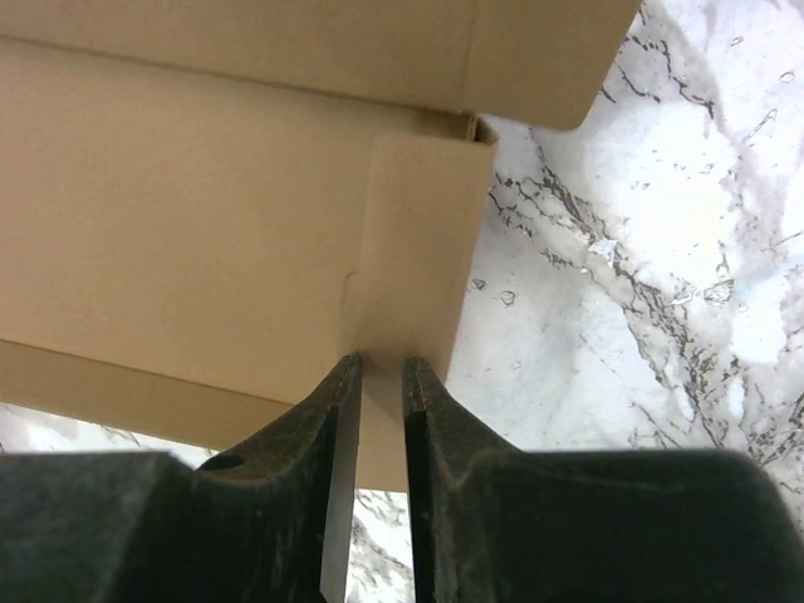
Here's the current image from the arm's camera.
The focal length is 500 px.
**Tell me the sideways distance I'd have to cover to line up with the box seen at 216,231.**
left: 6.1 centimetres

**How much left-right adjustment before the fingers are lined up with the cardboard seen at 545,81?**
right: 4.1 centimetres

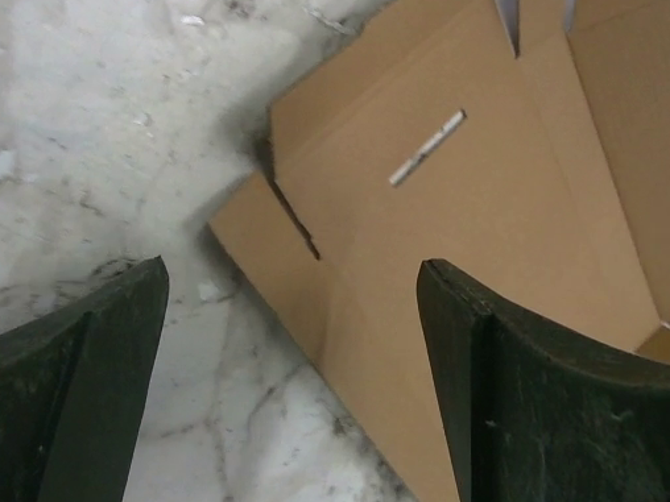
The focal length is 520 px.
**Tell me the sideways distance I'd have to cover to line up with the thin cardboard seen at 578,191.**
right: 14.3 centimetres

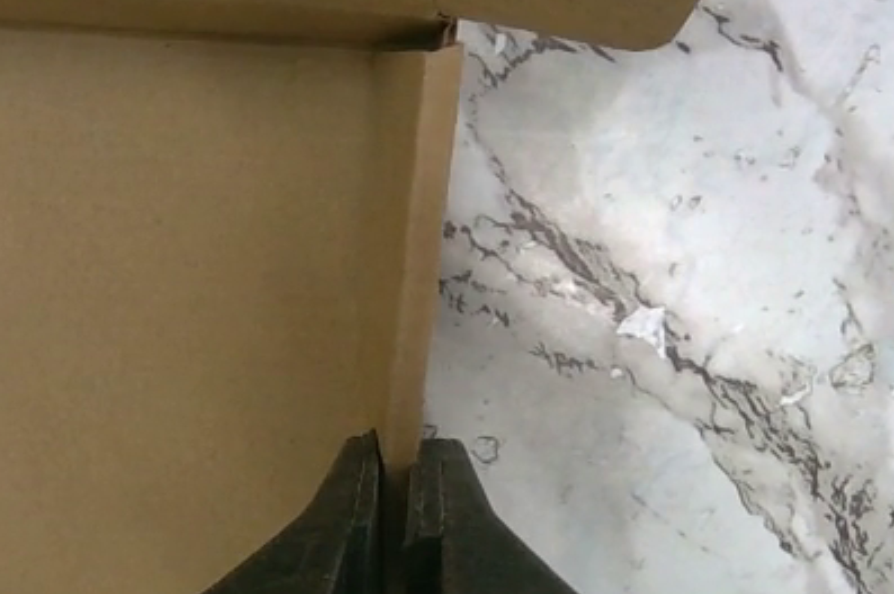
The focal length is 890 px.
**Tell me the sideways distance I'd have to cover to line up with the box seen at 77,271.**
left: 5.2 centimetres

